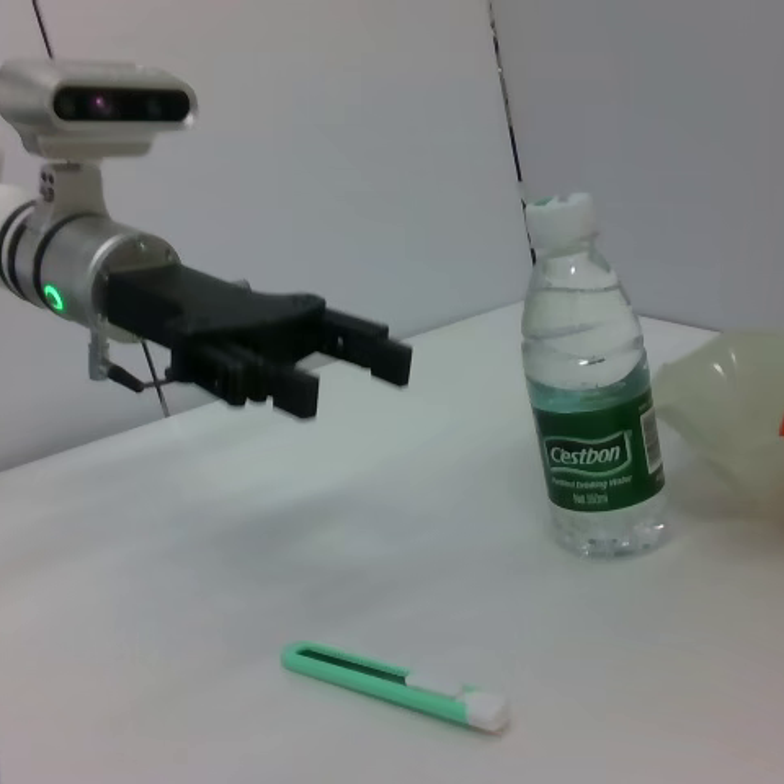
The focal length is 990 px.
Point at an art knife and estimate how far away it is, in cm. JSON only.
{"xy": [394, 688], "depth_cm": 41.6}
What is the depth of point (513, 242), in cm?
102.2
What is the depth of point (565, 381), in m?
0.470
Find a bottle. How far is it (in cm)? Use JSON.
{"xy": [593, 410], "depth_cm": 46.9}
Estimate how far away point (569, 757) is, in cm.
36.8
